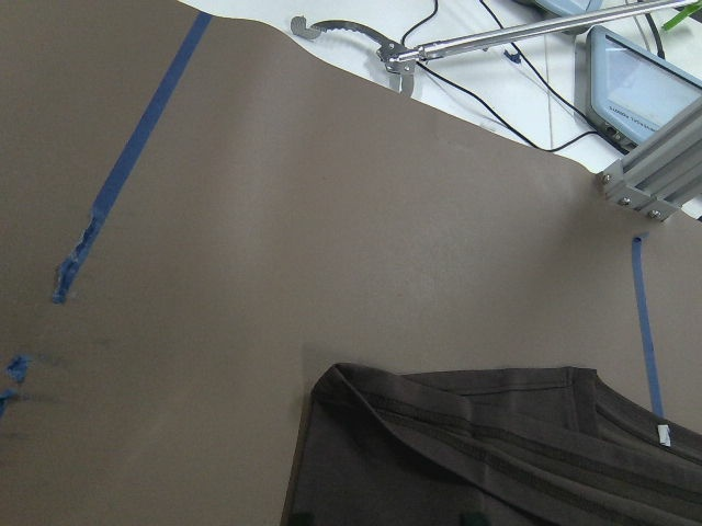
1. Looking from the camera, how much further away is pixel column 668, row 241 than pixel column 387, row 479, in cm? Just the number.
18.7
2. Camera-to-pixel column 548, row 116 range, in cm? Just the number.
67.7
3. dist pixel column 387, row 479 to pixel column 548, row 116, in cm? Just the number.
56.2
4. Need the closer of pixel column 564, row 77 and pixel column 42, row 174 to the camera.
pixel column 42, row 174
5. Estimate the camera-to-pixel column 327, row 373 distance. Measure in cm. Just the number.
29.2
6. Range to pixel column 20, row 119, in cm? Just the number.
30.2
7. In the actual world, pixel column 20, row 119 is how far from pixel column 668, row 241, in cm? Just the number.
51.8
